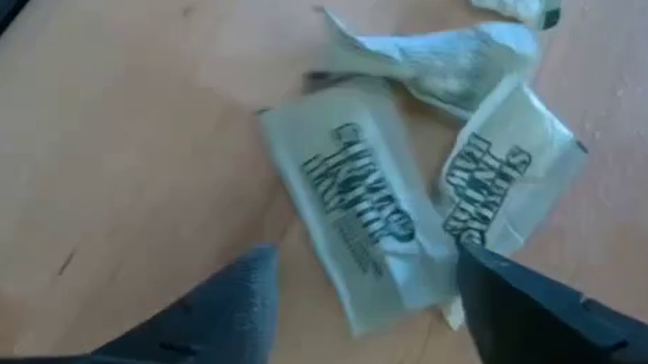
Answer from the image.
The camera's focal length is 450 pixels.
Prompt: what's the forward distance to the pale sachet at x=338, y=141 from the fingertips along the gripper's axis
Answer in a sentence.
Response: The forward offset of the pale sachet at x=338, y=141 from the gripper's fingertips along the gripper's axis is 1.7 cm.

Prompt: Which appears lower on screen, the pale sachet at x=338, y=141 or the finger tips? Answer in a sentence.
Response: In the photo, the finger tips appear lower than the pale sachet at x=338, y=141.

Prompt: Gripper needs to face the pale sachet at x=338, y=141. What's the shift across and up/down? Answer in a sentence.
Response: The in-plane displacement between the gripper axis and the pale sachet at x=338, y=141 amounts to 0.9 cm to the left and 2.4 cm up.

